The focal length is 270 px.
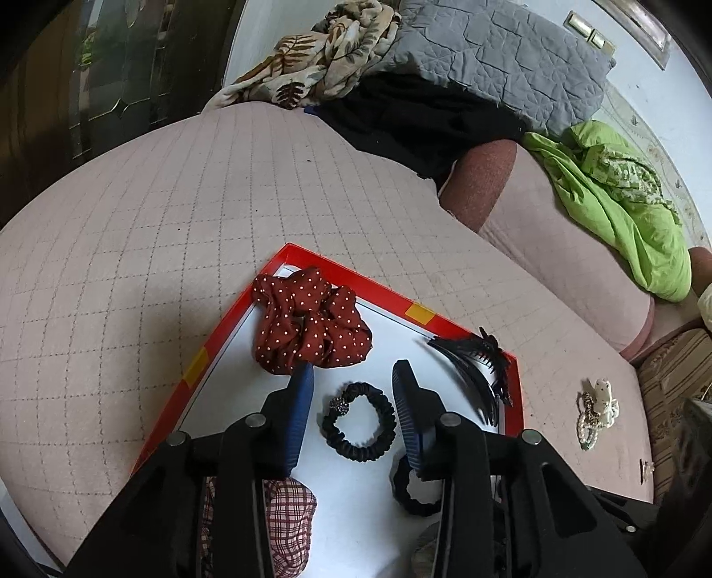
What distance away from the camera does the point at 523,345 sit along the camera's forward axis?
1.080ft

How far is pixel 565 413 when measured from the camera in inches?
11.01

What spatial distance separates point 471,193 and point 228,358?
1.729 feet

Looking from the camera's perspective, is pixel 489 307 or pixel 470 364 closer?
pixel 470 364

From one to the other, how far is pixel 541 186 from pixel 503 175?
9.7 cm

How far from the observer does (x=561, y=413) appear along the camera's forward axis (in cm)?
27.5

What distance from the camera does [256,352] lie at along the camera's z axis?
0.178m

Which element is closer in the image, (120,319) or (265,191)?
(120,319)

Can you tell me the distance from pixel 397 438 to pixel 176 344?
0.580ft

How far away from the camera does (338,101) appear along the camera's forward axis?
0.526 m

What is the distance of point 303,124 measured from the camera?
0.486 metres

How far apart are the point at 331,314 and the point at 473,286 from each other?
0.826 feet

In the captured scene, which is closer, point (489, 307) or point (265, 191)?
point (265, 191)

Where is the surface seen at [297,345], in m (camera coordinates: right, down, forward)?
(-0.036, 0.030, 0.170)

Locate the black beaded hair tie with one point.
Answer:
(359, 420)

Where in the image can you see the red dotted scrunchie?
(309,322)

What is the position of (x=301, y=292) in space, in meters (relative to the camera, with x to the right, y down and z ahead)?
(-0.037, -0.003, 0.188)

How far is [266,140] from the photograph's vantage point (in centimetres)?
40.7

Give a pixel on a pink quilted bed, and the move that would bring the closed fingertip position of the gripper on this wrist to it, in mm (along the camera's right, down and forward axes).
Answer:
(178, 200), offset (-205, -149, 127)

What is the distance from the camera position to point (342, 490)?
0.144 m
